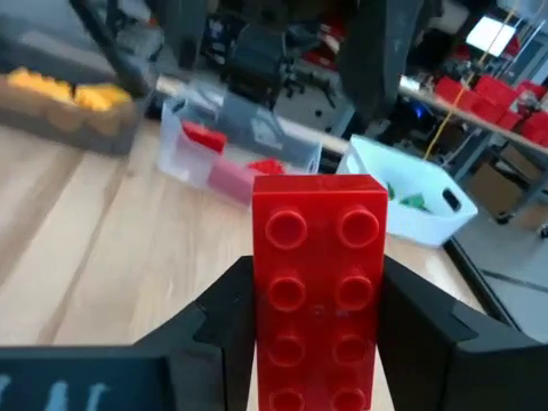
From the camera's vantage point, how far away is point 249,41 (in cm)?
49.0

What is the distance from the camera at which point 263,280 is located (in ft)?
0.296

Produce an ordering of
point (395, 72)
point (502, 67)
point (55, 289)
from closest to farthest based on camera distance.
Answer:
1. point (395, 72)
2. point (55, 289)
3. point (502, 67)

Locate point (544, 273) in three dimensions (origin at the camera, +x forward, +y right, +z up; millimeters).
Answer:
(2738, 2006, -505)

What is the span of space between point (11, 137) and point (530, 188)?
3.596 m

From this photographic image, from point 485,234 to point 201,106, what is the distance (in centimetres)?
295.0

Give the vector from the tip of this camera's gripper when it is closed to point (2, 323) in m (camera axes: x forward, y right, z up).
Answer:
(0.126, -0.185, -0.057)

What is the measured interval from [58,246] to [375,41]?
0.944 ft

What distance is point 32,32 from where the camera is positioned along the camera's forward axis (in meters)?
0.462

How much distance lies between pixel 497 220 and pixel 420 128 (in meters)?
1.106

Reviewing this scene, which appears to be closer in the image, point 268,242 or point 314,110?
point 268,242

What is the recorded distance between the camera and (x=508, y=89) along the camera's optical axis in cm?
235.5

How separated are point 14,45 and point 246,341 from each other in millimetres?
538

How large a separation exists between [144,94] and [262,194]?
441 millimetres

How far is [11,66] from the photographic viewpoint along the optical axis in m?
0.447

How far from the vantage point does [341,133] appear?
269.3 centimetres

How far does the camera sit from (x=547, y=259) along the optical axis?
2969 mm

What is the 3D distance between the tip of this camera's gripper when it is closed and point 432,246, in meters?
0.502

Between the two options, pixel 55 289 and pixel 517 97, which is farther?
pixel 517 97

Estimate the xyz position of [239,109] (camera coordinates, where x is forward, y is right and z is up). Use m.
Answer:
(0.548, -0.051, 0.142)

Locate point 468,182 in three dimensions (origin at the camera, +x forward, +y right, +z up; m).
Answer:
(3.506, 1.841, 0.221)

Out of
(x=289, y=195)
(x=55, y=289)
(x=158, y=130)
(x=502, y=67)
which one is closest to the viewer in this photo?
(x=289, y=195)

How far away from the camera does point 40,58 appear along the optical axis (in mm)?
480

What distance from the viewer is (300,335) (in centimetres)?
9.4

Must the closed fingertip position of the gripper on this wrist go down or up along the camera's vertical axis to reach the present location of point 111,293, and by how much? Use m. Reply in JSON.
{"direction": "down", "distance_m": 0.049}

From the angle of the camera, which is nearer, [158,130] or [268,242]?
[268,242]

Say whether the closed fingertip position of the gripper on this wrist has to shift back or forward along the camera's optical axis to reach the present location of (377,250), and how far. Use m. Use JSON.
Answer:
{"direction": "back", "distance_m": 0.021}
